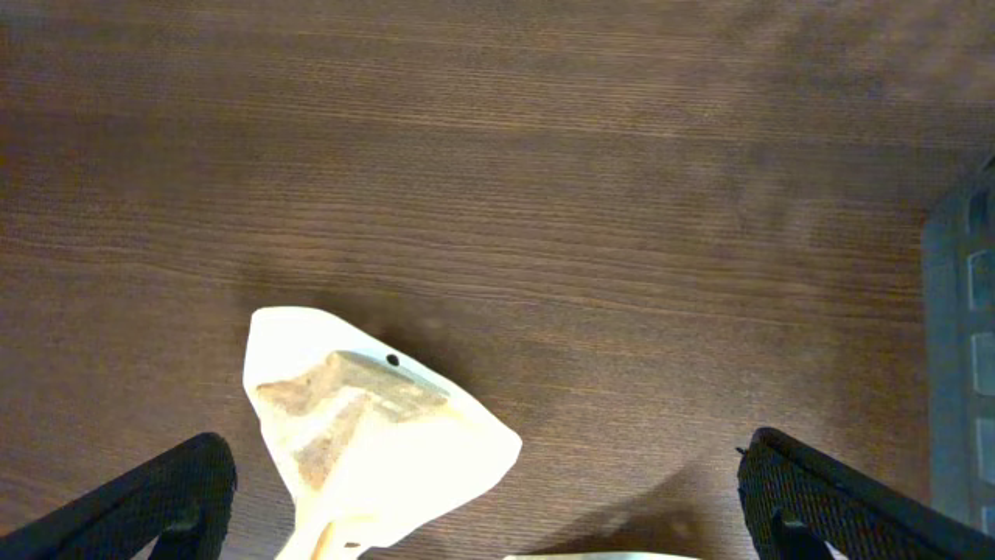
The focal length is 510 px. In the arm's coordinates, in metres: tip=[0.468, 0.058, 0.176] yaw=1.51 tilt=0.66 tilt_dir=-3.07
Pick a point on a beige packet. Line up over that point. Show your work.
Beige packet: at (389, 445)
Where the gripper would land: (530, 409)
Gap right in the image ≈ -0.063 m
Gap up in the image ≈ -0.016 m
Image right, in the arm's axes = (cos(yaw), sin(yaw)) = (cos(1.51), sin(1.51)) = (0.061, 0.998)
Image up, in the arm's axes = (-sin(yaw), cos(yaw)) = (-0.998, 0.061)
Move = gap right × image right + gap up × image up = -0.063 × (0.061, 0.998) + (-0.016) × (-0.998, 0.061) = (0.012, -0.064) m
Goal = tip + move = (0.468, 0.058) + (0.012, -0.064) = (0.480, -0.006) m
Distance to move = √(0.012² + (-0.064)²) = 0.065 m
Lined up before the move (within 0.02 m)? 0.065 ≥ 0.02, so no
